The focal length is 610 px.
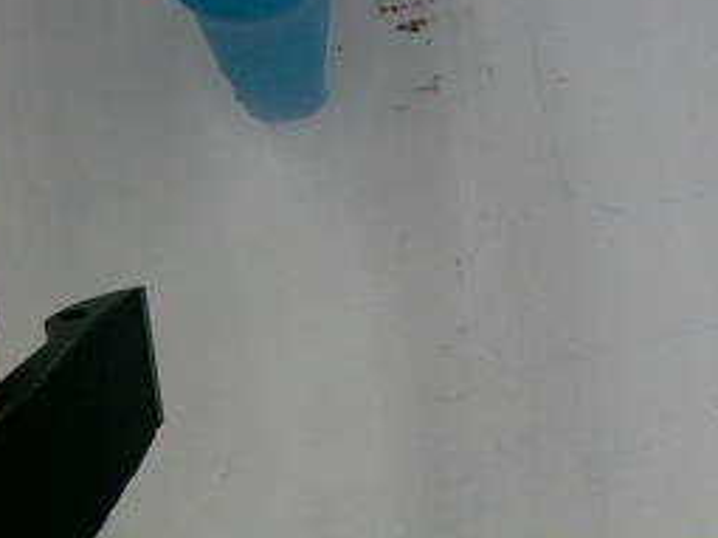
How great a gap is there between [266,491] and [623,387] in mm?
193

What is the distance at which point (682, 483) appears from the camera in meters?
0.32

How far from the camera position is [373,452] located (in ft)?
1.02

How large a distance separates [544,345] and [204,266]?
18.0 centimetres

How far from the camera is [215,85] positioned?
314mm

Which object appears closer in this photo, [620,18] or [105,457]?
[105,457]

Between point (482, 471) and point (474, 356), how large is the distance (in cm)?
6.0

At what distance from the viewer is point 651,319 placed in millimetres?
320

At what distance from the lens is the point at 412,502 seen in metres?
0.31

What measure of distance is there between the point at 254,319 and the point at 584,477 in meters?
0.19

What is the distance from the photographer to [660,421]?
1.044ft

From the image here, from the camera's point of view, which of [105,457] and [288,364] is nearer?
[105,457]

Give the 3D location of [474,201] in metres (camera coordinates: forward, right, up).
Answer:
(0.318, 0.060, 0.035)

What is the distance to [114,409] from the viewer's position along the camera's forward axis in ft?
0.28

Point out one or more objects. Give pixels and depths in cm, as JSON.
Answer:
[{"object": "bottle", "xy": [263, 18], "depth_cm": 15.5}]

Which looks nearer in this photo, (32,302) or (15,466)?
(15,466)

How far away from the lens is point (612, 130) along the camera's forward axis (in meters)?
0.32

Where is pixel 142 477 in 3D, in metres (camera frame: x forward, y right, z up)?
(0.306, -0.107, -0.103)
